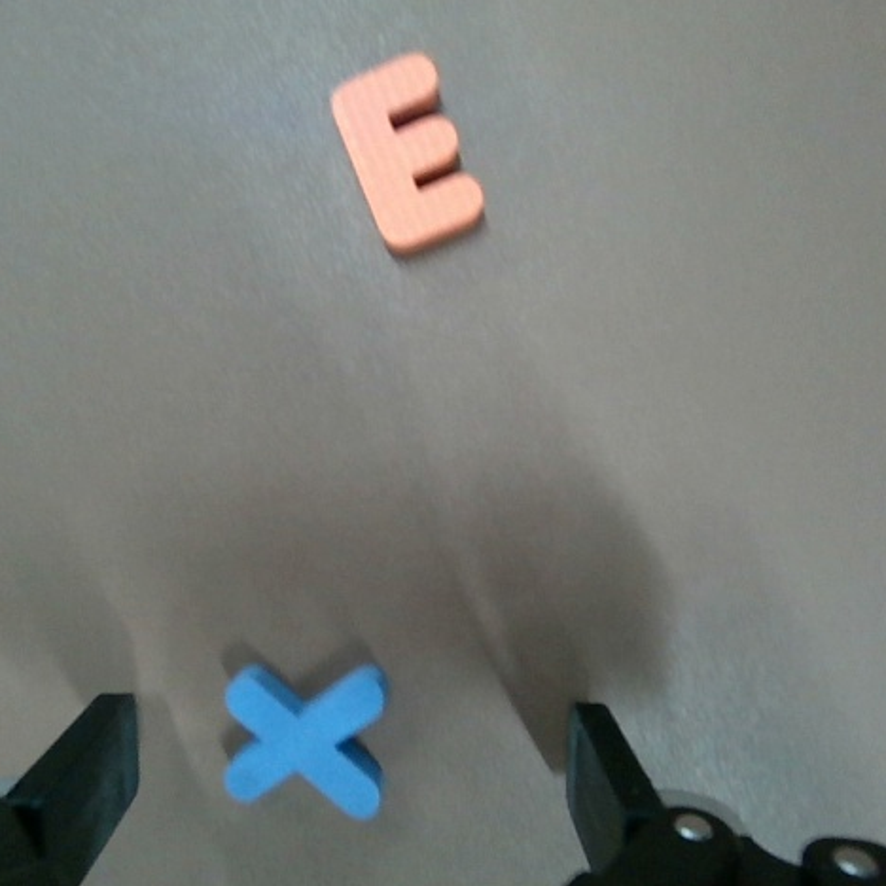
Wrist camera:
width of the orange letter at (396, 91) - 0.019 m
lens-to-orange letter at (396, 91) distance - 0.134 m
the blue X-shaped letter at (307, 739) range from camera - 0.145 m
